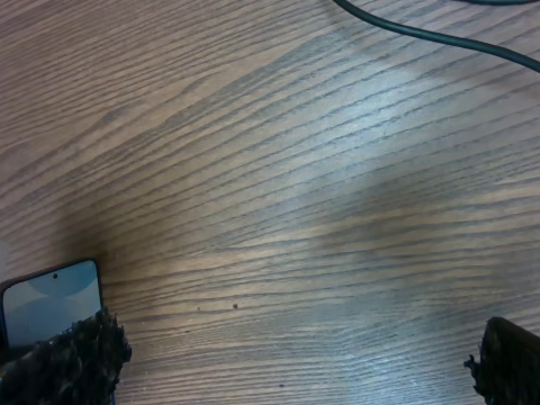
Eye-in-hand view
Counting only the direction the gripper points, the phone at (70,302) is ahead of the jaw tips by 120 millimetres.
